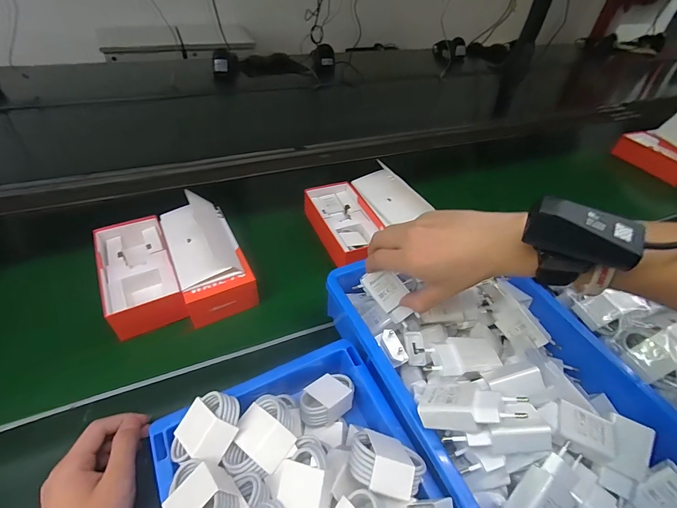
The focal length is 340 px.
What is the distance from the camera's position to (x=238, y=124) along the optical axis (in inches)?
52.07

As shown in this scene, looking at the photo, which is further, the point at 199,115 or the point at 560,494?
the point at 199,115

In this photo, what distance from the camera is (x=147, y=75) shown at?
1.050 meters

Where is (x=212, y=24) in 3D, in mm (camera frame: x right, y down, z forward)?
(-413, -750, 1127)

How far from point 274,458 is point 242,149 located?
1264 mm

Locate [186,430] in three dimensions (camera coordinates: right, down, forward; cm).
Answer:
(-13.4, 15.6, 30.5)

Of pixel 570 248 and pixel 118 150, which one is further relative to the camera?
pixel 118 150

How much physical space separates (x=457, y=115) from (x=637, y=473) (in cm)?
167.4

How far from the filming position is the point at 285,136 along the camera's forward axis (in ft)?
4.529

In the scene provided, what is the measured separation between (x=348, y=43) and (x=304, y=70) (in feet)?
0.706

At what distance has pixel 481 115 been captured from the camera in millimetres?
1645

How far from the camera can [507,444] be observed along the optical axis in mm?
275

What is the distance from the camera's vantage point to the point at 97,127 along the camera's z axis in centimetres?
112.5

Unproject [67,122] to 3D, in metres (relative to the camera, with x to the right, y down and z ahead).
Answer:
(-0.851, -0.411, 1.081)

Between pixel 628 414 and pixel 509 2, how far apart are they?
1508 millimetres

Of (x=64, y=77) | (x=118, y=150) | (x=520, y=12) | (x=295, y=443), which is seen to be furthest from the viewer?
(x=520, y=12)

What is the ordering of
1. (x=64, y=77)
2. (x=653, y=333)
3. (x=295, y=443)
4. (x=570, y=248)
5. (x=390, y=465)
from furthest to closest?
(x=64, y=77) > (x=653, y=333) > (x=295, y=443) > (x=390, y=465) > (x=570, y=248)

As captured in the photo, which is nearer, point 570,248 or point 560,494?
point 570,248

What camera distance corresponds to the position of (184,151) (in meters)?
1.244

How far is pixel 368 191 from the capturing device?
0.621 m

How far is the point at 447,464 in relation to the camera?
28.6cm

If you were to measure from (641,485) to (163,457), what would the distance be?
41.9 centimetres

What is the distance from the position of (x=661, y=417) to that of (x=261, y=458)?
38.2 cm
